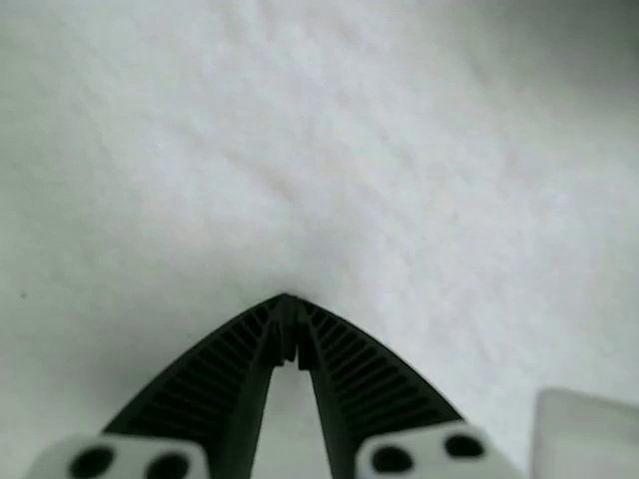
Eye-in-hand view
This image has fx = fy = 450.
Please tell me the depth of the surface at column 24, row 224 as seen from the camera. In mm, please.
About 128mm from the camera.
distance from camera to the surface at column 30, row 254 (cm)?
Depth: 13.0cm.
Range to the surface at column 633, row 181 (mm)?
Around 143mm.
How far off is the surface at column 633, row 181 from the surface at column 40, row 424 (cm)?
Roughly 20.4cm in a straight line.
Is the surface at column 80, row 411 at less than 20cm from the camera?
Yes
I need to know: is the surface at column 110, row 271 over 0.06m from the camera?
Yes
